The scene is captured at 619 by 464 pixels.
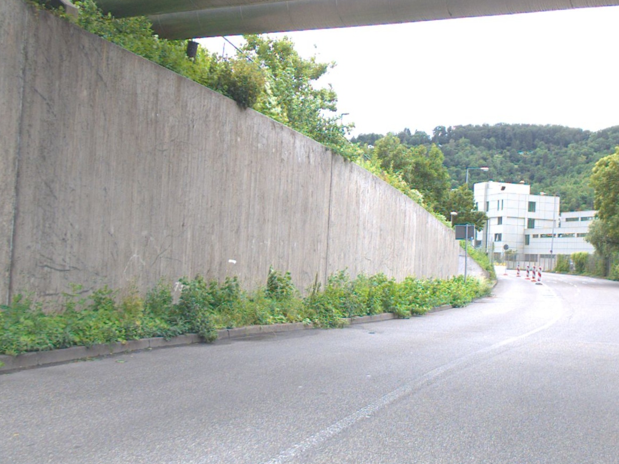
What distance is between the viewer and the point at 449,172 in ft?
200

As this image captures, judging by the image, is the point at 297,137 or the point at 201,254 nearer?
the point at 201,254

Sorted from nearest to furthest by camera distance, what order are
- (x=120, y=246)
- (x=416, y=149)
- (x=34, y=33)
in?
(x=34, y=33) < (x=120, y=246) < (x=416, y=149)

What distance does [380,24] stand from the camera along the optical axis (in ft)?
46.0

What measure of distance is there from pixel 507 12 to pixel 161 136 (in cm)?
570

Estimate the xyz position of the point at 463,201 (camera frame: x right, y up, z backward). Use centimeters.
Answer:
(1357, 260, -7482)

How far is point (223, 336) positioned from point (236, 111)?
15.6 ft

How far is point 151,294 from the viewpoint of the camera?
13.5 metres

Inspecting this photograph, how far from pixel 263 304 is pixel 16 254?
5.13m

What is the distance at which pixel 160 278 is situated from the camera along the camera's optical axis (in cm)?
1382

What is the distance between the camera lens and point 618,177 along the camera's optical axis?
66.0 m

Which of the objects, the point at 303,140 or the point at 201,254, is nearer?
the point at 201,254

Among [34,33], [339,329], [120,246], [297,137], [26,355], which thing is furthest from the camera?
[297,137]

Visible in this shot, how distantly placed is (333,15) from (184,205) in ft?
12.8

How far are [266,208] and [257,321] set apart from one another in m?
3.26

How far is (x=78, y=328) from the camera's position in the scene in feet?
33.2

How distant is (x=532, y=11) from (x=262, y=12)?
4692 millimetres

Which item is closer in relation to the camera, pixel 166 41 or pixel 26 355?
pixel 26 355

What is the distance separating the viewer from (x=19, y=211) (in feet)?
36.5

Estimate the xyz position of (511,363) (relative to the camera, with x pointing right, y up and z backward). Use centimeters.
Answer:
(256, -159, -1074)

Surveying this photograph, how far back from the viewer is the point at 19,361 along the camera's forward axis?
9.11m

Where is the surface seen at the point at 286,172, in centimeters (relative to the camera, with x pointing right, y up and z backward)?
(-47, 117, -1775)

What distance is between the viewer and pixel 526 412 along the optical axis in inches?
295
